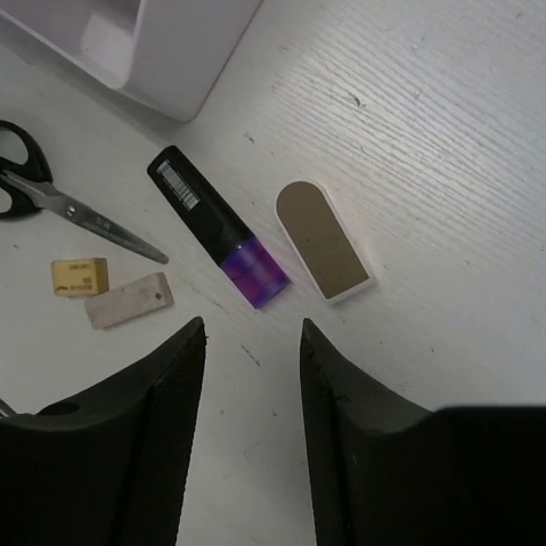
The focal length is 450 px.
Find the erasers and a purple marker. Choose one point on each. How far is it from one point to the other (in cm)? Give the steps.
Erasers: at (130, 300), depth ≈ 27.1 cm
Purple marker: at (219, 243), depth ≈ 24.8 cm
Difference in the image plane ≈ 6.5 cm
Depth difference = 27.1 − 24.8 = 2.3 cm
Total distance = √(difference in the image plane² + depth difference²) = √(6.5² + 2.3²) = 6.9 cm
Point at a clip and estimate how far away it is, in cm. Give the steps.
Position in the image: (324, 241)
Edge pixels: (288, 184), (350, 294)
Span in the image = √((350 − 288)² + (294 − 184)²) = 126 px
Physical span ≈ 6.1 cm
Depth = focal length × physical span ÷ span in the image = 450 × 6.1 ÷ 126 = 21.8 cm
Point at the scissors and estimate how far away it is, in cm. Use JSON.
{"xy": [32, 187], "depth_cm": 28.9}
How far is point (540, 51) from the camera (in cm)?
21.3
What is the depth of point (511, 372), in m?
0.230
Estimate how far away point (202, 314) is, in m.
0.271
